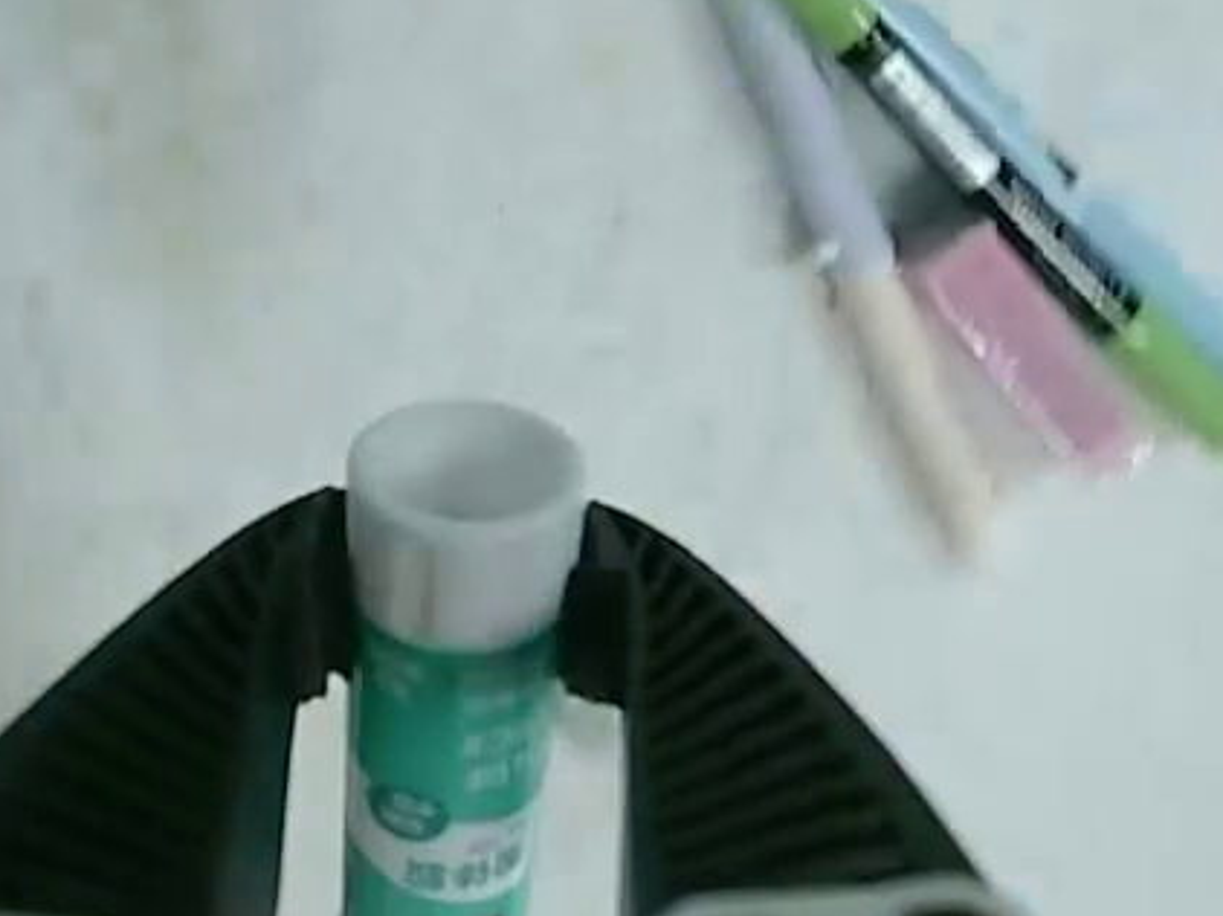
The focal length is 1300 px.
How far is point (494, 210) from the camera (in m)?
0.237
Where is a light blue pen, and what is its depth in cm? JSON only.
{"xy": [1128, 247], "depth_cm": 24.0}
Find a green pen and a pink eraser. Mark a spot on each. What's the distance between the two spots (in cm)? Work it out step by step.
Green pen: pixel (839, 15), depth: about 21.9 cm
Pink eraser: pixel (972, 279), depth: about 24.0 cm
Offset across the image: about 5.2 cm
Depth offset = 24.0 - 21.9 = 2.1 cm
Total distance = sqrt(offset across the image^2 + depth offset^2) = sqrt(5.2^2 + 2.1^2) = 5.6 cm
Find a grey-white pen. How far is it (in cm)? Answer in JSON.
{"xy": [786, 88], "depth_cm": 23.0}
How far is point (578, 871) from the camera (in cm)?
27.6
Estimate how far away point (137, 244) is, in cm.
23.5
